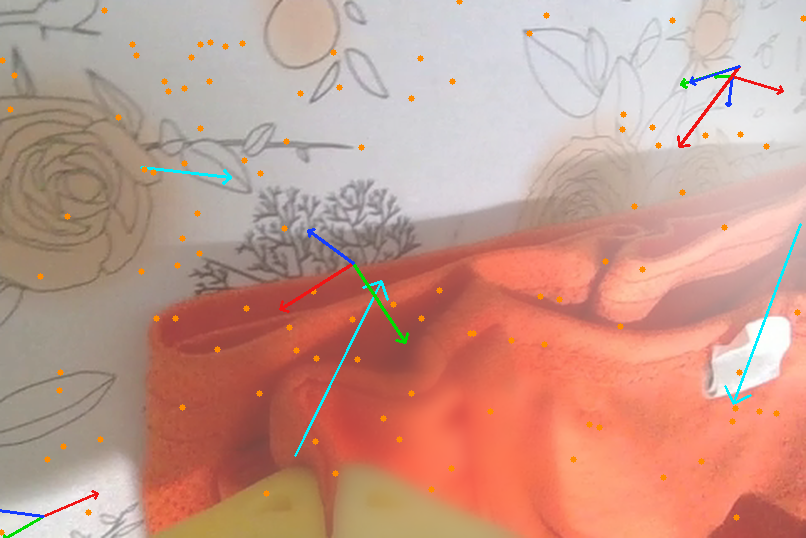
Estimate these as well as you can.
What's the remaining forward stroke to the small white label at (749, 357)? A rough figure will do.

About 5 centimeters.

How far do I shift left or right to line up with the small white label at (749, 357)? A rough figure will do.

Right 10 centimeters.

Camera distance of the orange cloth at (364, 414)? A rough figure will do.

About 11 centimeters.

